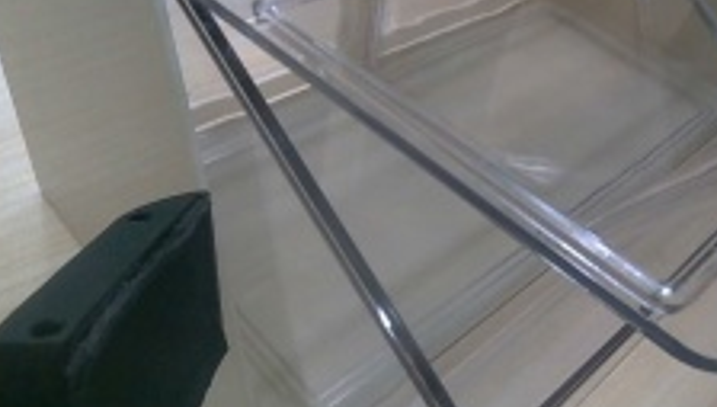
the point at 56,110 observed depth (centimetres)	17.3
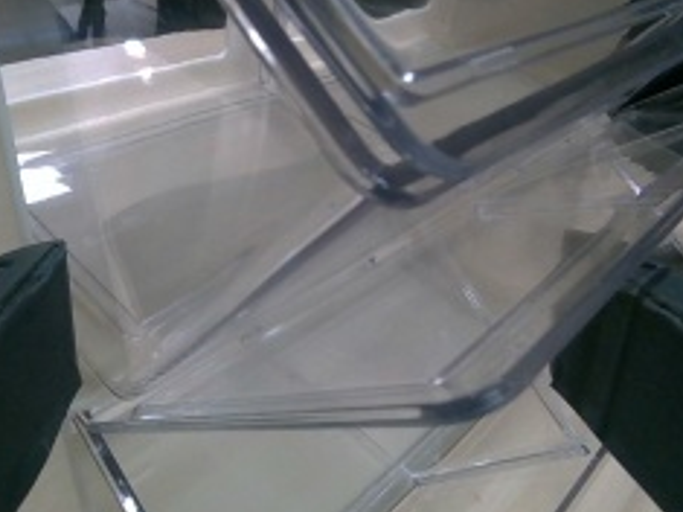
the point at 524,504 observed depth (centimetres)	27.7
